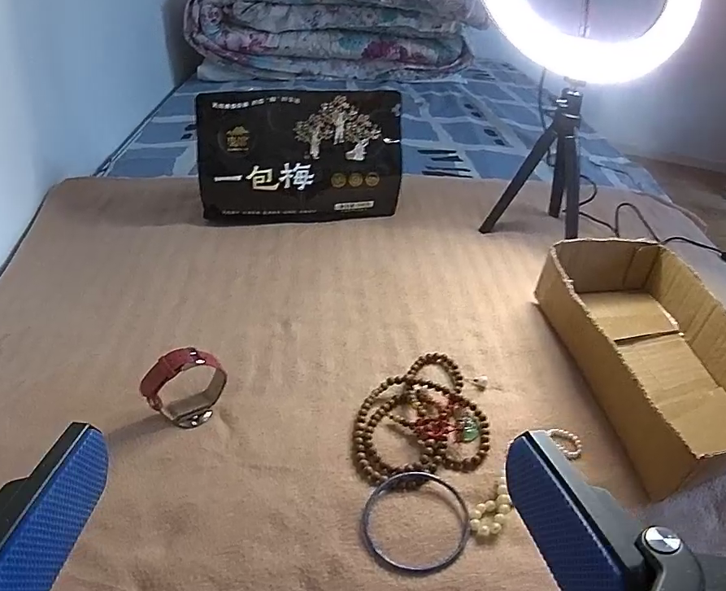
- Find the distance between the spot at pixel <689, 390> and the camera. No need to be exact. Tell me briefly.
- Roughly 16 inches from the viewpoint.
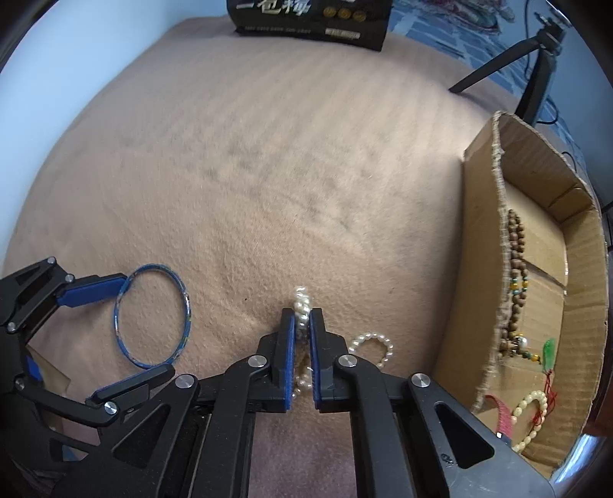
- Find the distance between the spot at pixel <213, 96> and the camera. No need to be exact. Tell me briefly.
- Roughly 8 inches from the viewpoint.
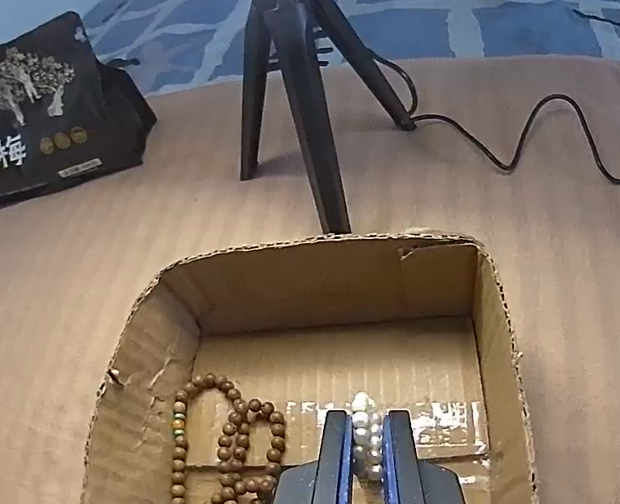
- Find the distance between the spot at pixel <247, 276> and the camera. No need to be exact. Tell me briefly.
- Roughly 10 inches from the viewpoint.
